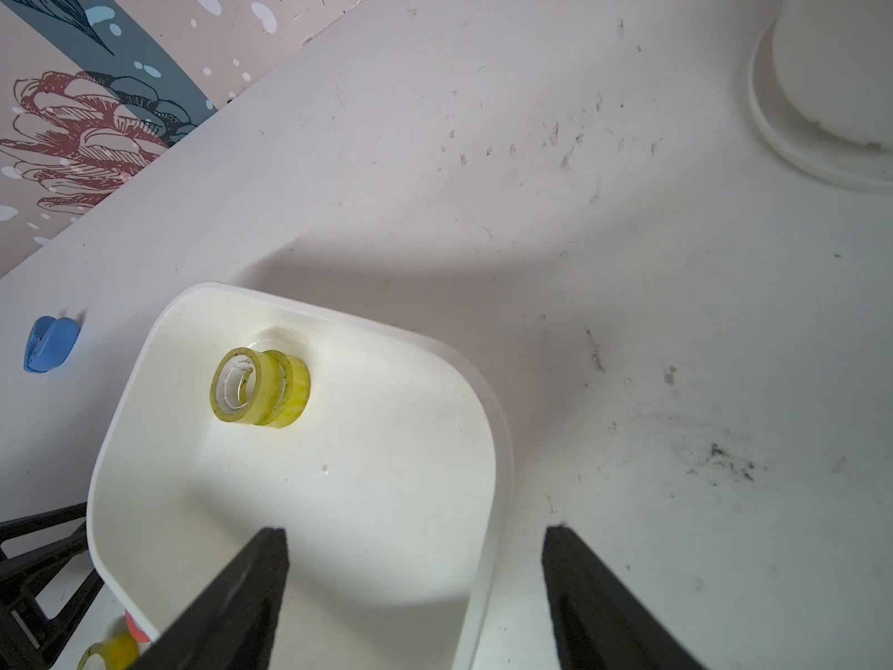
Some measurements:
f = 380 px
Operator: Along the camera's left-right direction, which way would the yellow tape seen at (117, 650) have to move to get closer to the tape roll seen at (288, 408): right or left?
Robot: Right
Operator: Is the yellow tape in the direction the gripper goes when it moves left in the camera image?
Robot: Yes
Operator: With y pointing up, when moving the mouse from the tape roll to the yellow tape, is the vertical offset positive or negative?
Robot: Negative
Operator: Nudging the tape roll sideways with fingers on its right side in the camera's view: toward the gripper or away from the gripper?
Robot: Away from the gripper
